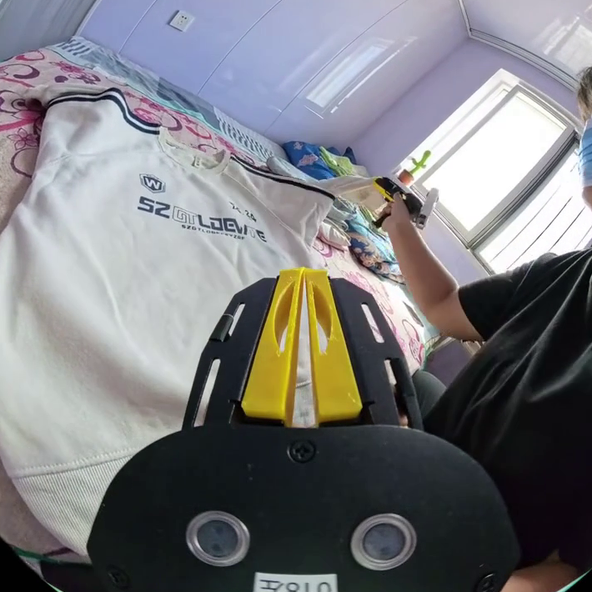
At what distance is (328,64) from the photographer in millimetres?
1298

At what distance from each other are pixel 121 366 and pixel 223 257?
0.957 ft

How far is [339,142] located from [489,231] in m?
1.697

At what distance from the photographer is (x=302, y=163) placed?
161.3 centimetres

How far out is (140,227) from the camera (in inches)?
13.11

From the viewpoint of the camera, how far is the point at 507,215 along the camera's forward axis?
4.613ft

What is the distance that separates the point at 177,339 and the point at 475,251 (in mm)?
2226

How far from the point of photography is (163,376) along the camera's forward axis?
0.218 meters

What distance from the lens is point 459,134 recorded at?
1534 mm

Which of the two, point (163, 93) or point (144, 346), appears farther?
point (163, 93)

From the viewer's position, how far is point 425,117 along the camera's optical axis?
1.642 meters

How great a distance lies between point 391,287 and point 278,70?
5.986ft

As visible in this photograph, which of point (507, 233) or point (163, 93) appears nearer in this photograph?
point (163, 93)

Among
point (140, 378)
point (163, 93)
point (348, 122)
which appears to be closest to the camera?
point (140, 378)

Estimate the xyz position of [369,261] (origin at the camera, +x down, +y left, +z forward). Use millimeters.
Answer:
(-186, -404, 1233)

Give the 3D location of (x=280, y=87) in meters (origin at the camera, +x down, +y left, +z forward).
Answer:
(-1.631, 0.149, 1.394)

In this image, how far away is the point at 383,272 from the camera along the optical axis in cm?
134.9

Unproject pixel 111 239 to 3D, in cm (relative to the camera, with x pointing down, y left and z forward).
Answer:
(-7.3, 27.0, 27.5)

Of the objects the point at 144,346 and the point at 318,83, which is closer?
the point at 144,346

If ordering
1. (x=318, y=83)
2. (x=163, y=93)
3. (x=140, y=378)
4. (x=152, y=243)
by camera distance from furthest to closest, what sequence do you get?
(x=318, y=83) → (x=163, y=93) → (x=152, y=243) → (x=140, y=378)

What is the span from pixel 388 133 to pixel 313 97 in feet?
2.882

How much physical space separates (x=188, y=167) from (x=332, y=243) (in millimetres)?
705

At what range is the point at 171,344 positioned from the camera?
0.851 ft
